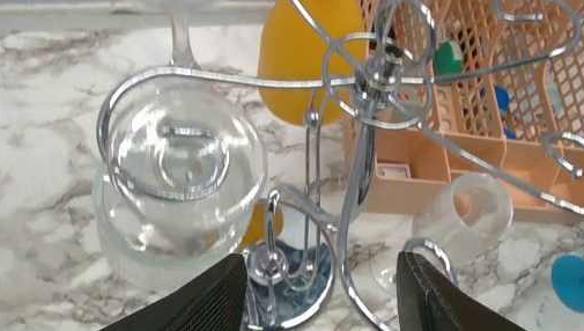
Prompt: Of the point at (529, 235) and the point at (137, 141), is the latter farther from the camera?
Response: nope

Prompt: Work out how far the point at (485, 64) is from the camera's viewpoint.
Response: The depth is 60.6 cm.

Prompt: how far is it the point at (80, 273) to the point at (501, 159)
Response: Best guess: 45.4 cm.

Prompt: Find the real distance, not the image one, between the point at (56, 245) and the point at (137, 141).
Response: My estimate is 35.5 cm.

Prompt: Give me the depth of the point at (56, 245).
Response: Around 48.8 cm.

Prompt: Does the point at (501, 159) lie beyond 120 cm of the camera?
Response: nope

Prompt: please estimate depth for the point at (80, 273)
Response: Roughly 48.0 cm.

Prompt: how far away is the point at (42, 306) from the camera in this shot
Response: Depth: 46.1 cm.

